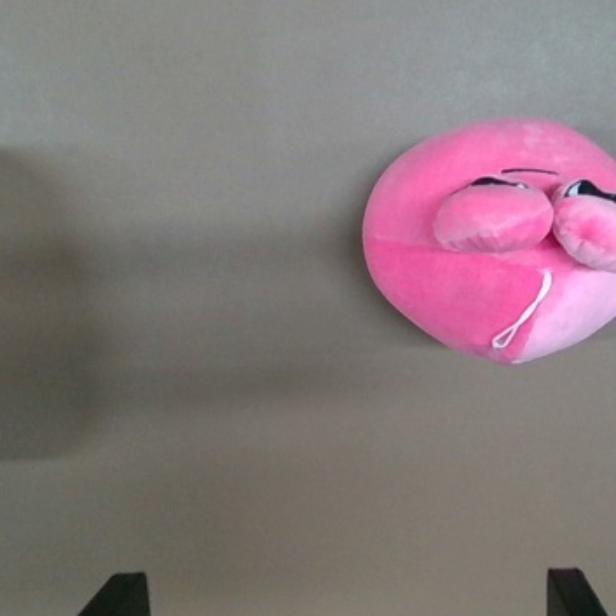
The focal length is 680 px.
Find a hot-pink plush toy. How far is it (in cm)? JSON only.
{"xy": [506, 232], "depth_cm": 32.0}
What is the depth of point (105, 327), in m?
0.537
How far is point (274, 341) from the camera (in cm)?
53.7
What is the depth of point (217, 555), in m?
0.592
